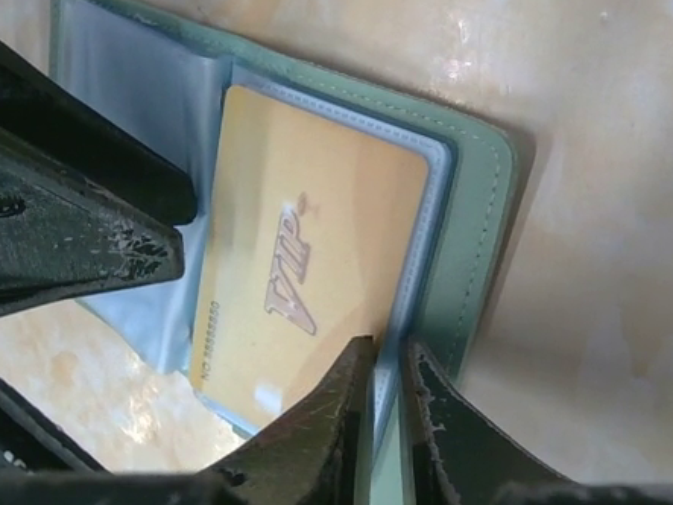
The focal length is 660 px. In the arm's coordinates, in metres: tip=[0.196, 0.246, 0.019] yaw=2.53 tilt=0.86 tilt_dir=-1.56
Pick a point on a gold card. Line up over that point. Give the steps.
Gold card: at (316, 189)
Going straight down, the gripper lands at: (407, 339)
Gap right in the image ≈ -0.018 m
Gap up in the image ≈ 0.035 m
Image right, in the arm's axes = (cos(yaw), sin(yaw)) = (cos(2.53), sin(2.53)) = (-0.819, 0.574)
Image up, in the arm's axes = (-sin(yaw), cos(yaw)) = (-0.574, -0.819)
Move = gap right × image right + gap up × image up = -0.018 × (-0.819, 0.574) + 0.035 × (-0.574, -0.819) = (-0.005, -0.039) m
Goal = tip + move = (0.196, 0.246) + (-0.005, -0.039) = (0.191, 0.207) m
Distance to move = √((-0.005)² + (-0.039)²) = 0.039 m
Already lined up (within 0.02 m)? 0.039 ≥ 0.02, so no
